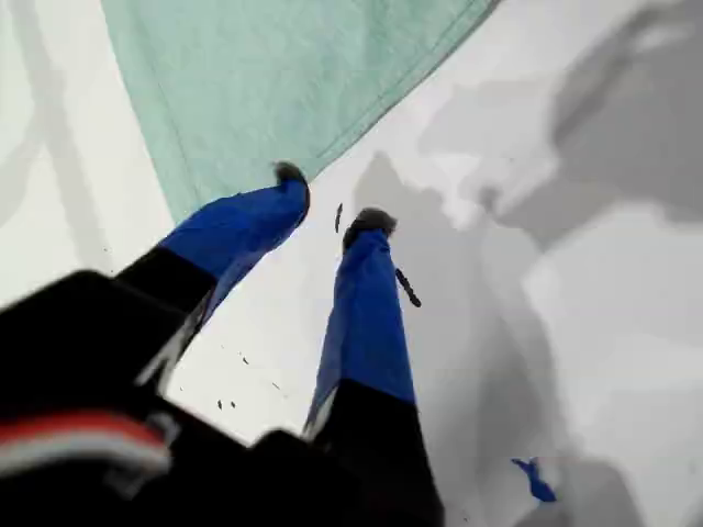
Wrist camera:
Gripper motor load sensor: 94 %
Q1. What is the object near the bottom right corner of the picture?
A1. A small blue scrap of material

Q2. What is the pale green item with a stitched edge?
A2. It is a piece of fabric, such as a cloth.

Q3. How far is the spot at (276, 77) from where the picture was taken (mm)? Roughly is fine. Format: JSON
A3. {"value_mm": 227}

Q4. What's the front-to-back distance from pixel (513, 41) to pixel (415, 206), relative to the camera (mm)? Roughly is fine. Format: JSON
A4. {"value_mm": 27}

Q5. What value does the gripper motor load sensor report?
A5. 94 %

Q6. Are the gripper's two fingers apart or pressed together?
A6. The two fingers are apart, with a gap between their tips.

